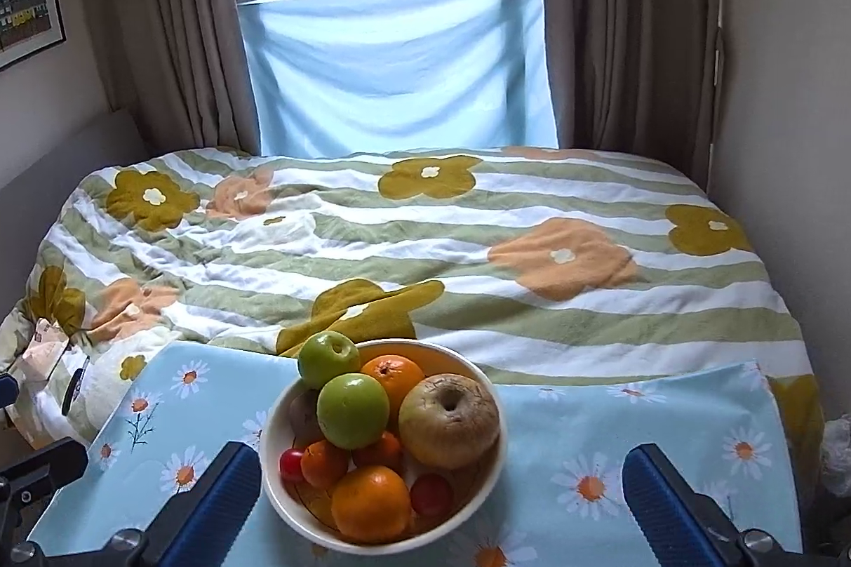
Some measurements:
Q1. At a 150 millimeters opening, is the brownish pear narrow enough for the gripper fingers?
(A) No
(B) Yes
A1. (B) Yes

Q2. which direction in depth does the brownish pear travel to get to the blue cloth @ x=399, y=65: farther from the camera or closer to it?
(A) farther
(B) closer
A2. (A) farther

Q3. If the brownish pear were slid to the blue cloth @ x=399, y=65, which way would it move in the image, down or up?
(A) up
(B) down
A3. (A) up

